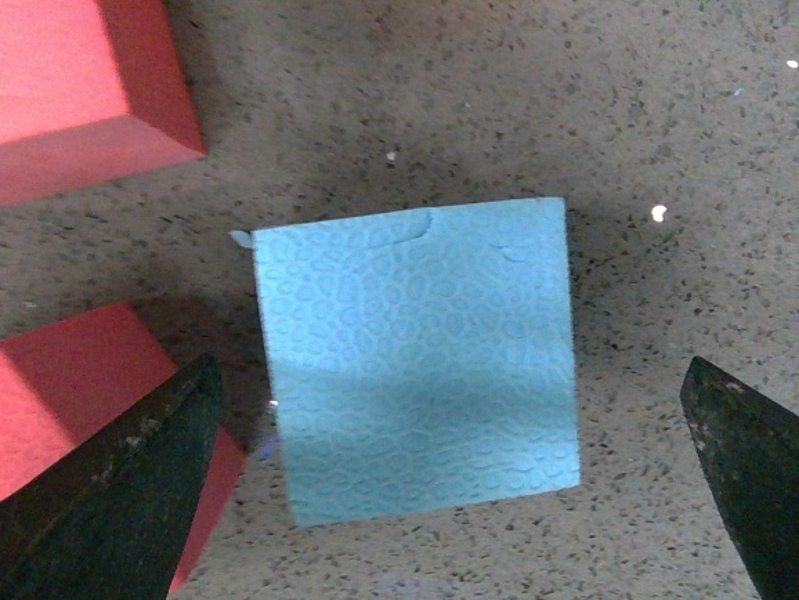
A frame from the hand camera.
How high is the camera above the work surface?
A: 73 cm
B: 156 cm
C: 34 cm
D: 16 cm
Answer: D
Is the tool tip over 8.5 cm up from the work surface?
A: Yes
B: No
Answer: B
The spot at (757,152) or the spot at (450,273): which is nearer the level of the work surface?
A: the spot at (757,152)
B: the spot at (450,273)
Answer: A
